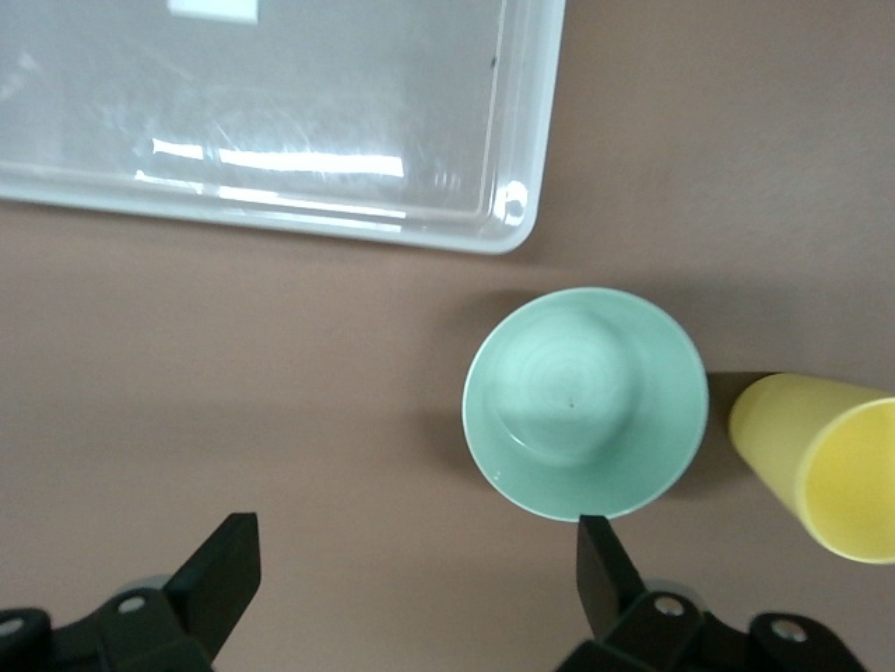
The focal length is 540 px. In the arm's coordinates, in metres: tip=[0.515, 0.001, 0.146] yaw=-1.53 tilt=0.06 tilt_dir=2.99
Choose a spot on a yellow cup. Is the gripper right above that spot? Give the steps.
Yellow cup: at (815, 437)
Going straight down, the gripper lands at: (437, 412)
Offset right in the image ≈ 0.166 m
Offset up in the image ≈ 0.009 m, after correcting for the viewing angle (in raw pixels, the point is below the landing spot)
Image right, in the arm's axes = (cos(yaw), sin(yaw)) = (cos(-1.53), sin(-1.53)) = (0.041, -0.999)
Image up, in the arm's axes = (-sin(yaw), cos(yaw)) = (0.999, 0.041)
Move = offset right × image right + offset up × image up = 0.166 × (0.041, -0.999) + 0.009 × (0.999, 0.041) = (0.016, -0.165) m
Target = tip + move = (0.515, 0.001) + (0.016, -0.165) = (0.531, -0.164) m
Distance to move = √(0.016² + (-0.165)²) = 0.166 m
Lined up (within 0.02 m)? 0.166 ≥ 0.02, so no
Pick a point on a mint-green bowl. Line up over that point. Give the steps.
Mint-green bowl: at (585, 395)
Going straight down, the gripper lands at: (437, 412)
Offset right in the image ≈ 0.084 m
Offset up in the image ≈ 0.009 m
Image right, in the arm's axes = (cos(yaw), sin(yaw)) = (cos(-1.53), sin(-1.53)) = (0.041, -0.999)
Image up, in the arm's axes = (-sin(yaw), cos(yaw)) = (0.999, 0.041)
Move = offset right × image right + offset up × image up = 0.084 × (0.041, -0.999) + 0.009 × (0.999, 0.041) = (0.012, -0.084) m
Target = tip + move = (0.515, 0.001) + (0.012, -0.084) = (0.527, -0.083) m
Distance to move = √(0.012² + (-0.084)²) = 0.085 m
Lined up already (within 0.02 m)? 0.085 ≥ 0.02, so no
